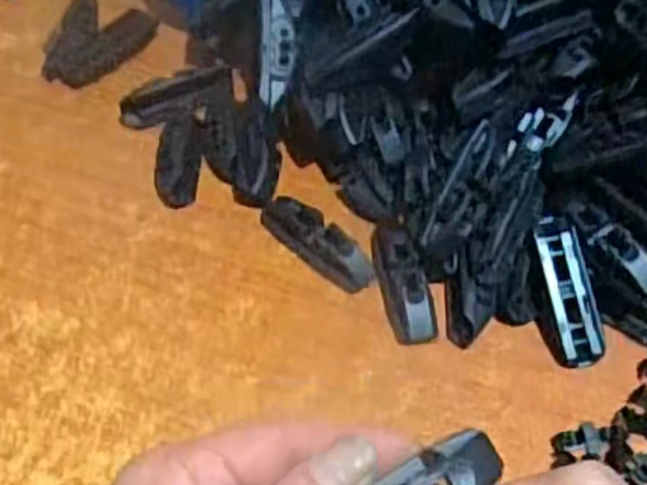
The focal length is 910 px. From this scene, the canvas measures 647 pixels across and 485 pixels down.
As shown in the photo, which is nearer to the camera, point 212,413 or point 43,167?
point 212,413

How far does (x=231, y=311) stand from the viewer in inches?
18.28

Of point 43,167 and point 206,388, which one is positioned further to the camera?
point 43,167

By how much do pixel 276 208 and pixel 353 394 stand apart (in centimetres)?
11.8

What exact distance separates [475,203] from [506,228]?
0.020 metres

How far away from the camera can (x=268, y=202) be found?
0.497m

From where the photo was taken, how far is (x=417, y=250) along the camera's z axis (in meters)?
0.458

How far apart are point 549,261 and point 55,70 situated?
33.2 cm

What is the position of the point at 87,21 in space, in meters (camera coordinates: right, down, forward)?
(-0.155, -0.145, 0.596)

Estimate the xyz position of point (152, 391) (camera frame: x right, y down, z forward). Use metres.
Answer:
(-0.082, 0.071, 0.433)

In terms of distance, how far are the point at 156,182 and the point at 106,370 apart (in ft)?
0.394

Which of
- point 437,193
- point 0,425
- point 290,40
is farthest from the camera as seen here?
point 290,40

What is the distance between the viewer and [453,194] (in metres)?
0.456

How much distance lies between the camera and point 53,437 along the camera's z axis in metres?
0.417

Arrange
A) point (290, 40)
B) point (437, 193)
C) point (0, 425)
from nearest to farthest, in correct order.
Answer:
point (0, 425)
point (437, 193)
point (290, 40)

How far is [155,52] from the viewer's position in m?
0.596

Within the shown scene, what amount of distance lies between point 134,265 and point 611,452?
25.5 centimetres

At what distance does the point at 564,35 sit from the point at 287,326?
0.685 feet

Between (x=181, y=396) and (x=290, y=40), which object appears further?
(x=290, y=40)

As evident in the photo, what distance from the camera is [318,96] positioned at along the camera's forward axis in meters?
0.490

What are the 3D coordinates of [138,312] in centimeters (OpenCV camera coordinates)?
(-9.4, 3.6, 46.2)

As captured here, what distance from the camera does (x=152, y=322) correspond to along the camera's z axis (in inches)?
18.04

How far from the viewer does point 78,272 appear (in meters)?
0.478
